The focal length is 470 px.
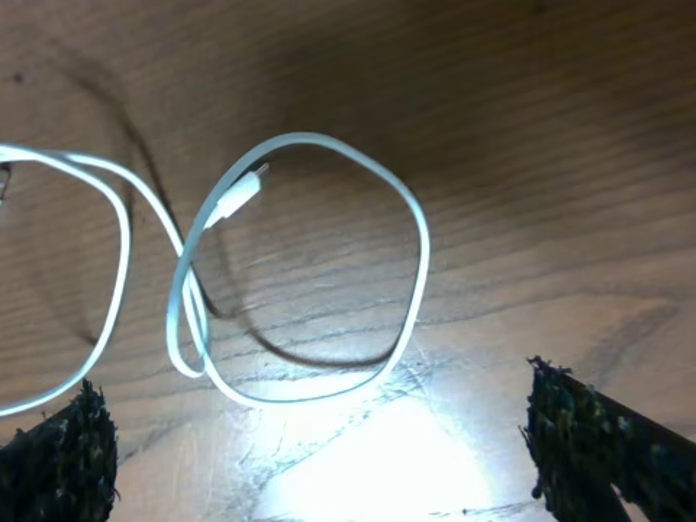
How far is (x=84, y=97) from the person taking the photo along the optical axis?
176mm

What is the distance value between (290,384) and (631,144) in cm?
15.2

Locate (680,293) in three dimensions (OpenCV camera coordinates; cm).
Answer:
(11.8, 1.2, 17.7)

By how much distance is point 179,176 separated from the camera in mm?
178

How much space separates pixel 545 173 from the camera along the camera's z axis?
17.4cm

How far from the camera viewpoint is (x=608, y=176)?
173 millimetres

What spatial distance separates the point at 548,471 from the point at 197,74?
167 millimetres

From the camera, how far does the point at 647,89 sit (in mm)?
169

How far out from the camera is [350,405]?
186 millimetres

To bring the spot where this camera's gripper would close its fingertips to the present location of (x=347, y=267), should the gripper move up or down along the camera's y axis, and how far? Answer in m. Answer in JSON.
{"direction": "up", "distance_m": 0.032}

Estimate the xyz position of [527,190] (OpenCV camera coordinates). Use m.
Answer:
(0.064, -0.025, 0.175)

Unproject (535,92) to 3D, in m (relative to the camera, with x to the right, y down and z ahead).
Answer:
(0.066, -0.060, 0.171)

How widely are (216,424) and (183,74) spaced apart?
13.9 cm

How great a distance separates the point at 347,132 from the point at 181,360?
0.111 metres

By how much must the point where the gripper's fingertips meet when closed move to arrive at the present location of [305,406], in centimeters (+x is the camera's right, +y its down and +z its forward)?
(-0.9, 2.4, 9.2)

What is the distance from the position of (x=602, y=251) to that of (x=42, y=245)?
0.217 meters

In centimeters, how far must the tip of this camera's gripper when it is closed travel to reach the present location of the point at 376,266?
9.3

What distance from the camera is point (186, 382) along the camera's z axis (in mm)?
188

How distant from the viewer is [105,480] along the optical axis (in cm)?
8.6

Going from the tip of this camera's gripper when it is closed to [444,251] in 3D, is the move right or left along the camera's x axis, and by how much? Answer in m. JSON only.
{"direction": "right", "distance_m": 0.044}

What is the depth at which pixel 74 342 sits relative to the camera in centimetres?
18.7

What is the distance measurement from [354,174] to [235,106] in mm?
52
